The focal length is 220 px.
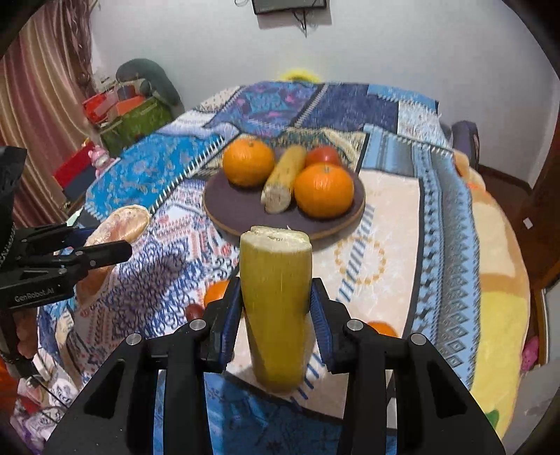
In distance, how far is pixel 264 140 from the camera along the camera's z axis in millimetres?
380

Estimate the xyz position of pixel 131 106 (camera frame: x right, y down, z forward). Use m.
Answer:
(-0.961, -0.854, 1.052)

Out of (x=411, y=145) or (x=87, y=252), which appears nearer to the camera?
(x=87, y=252)

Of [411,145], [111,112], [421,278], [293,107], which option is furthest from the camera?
[111,112]

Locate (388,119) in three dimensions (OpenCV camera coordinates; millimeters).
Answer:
(239, -232, 358)

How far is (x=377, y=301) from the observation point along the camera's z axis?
0.17m

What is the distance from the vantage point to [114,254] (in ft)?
0.44

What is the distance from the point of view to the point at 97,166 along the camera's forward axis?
0.71 metres

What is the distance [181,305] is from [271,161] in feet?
0.64

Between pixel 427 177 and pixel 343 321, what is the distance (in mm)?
283

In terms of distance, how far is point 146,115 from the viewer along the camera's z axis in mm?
1168

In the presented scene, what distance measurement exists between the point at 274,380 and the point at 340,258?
12.7cm

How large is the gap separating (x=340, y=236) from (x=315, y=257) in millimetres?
36

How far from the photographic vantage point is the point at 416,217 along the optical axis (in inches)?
8.34

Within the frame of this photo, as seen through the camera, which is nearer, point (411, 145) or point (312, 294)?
point (312, 294)

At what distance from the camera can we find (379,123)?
0.35 metres

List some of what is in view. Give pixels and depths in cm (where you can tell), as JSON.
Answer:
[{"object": "pomelo segment", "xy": [126, 219], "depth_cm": 15.2}, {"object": "green bag", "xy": [137, 123], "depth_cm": 111.6}, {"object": "striped curtain", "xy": [42, 105]}, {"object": "plate", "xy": [238, 207], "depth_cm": 25.5}]

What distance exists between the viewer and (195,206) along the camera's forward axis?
26.9 cm
